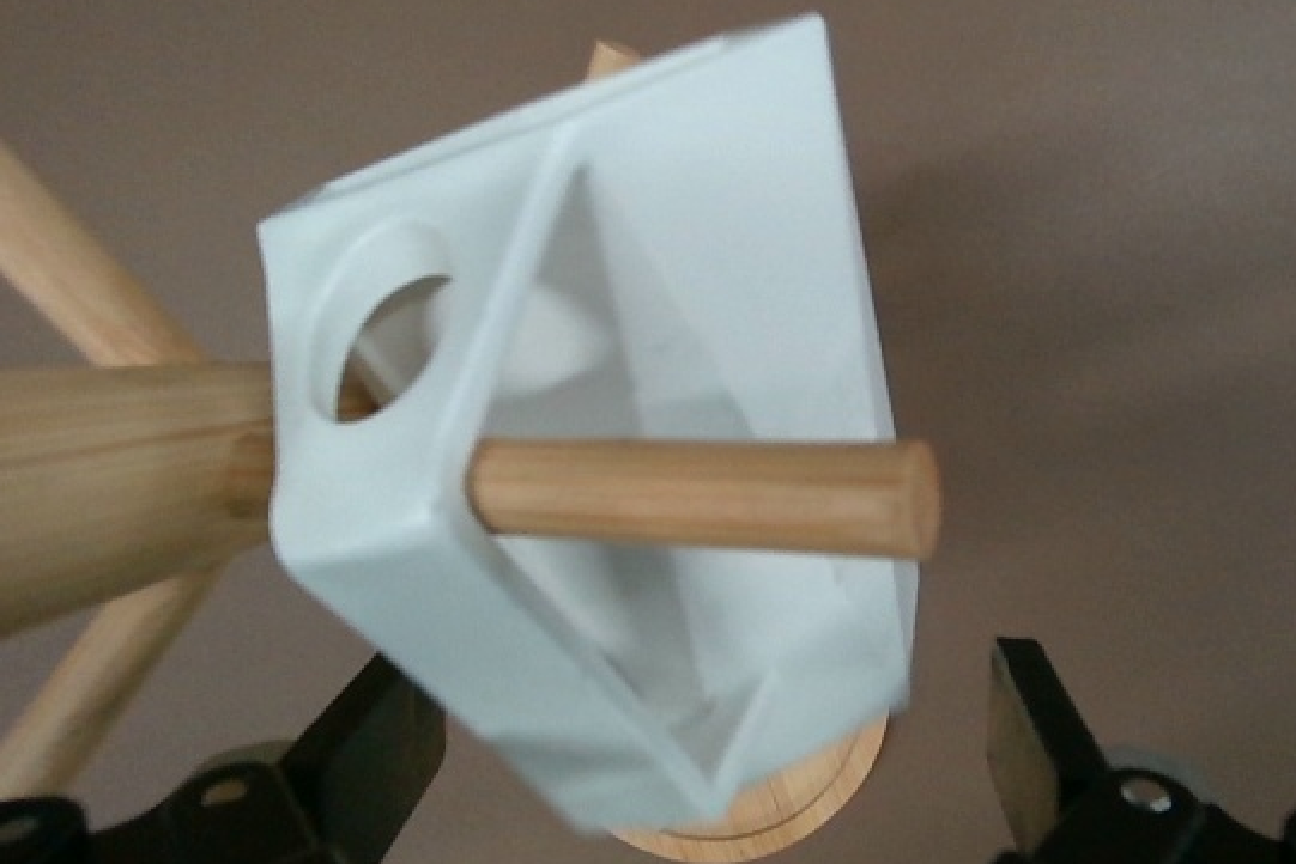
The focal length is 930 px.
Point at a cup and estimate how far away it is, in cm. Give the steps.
Position in the image: (695, 286)
Opposite edges: (519, 108), (643, 825)
Span in the image = √((643 - 519)² + (825 - 108)²) = 728 px
Real span ≈ 8.8 cm
Distance = focal length · real span / span in the image = 930 · 8.8 / 728 = 11.2 cm
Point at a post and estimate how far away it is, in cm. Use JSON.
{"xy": [120, 477], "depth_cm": 8.7}
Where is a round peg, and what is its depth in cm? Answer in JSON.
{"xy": [743, 491], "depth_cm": 7.4}
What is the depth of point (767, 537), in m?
0.074
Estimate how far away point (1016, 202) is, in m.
0.358
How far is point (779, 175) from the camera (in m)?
0.112
